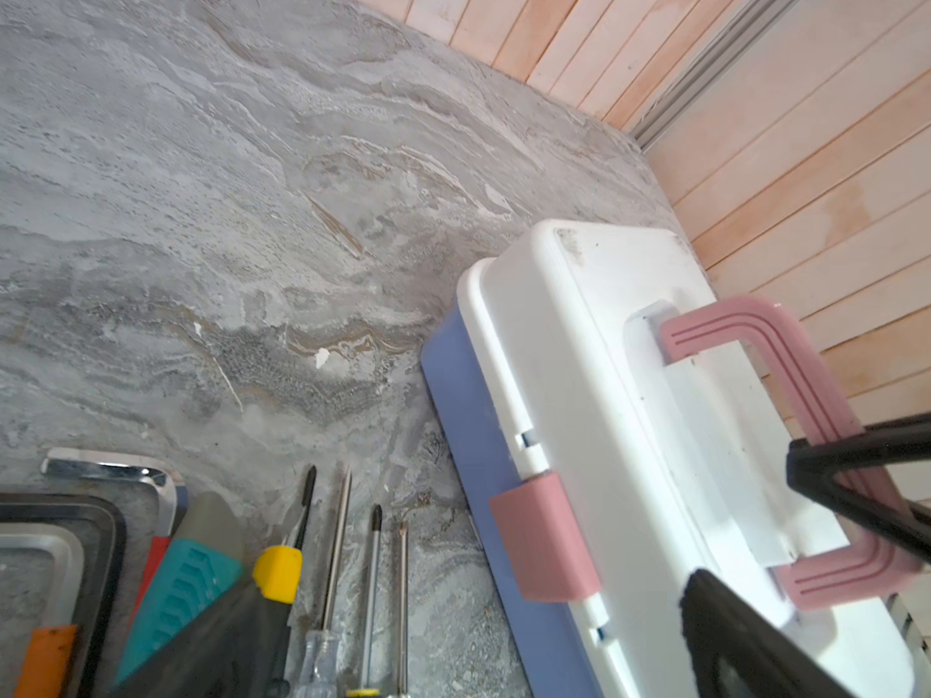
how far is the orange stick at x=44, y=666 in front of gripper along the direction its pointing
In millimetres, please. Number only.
22
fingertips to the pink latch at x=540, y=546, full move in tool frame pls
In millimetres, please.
32 to the right, 71 down and 74 forward
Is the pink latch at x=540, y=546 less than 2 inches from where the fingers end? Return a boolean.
false
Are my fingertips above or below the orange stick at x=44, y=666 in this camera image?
above
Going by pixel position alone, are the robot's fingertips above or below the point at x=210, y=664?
above
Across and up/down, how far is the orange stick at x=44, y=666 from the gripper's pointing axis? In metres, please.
0.139 to the left and 0.060 down
